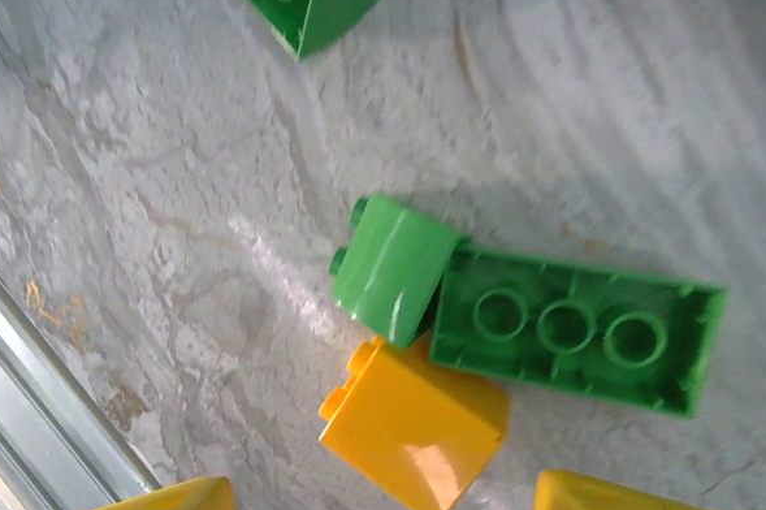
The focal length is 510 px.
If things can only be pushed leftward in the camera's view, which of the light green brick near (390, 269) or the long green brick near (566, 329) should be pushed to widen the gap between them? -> the light green brick
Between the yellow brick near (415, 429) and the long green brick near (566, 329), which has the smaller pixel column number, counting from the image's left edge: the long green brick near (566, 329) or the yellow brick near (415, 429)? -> the yellow brick
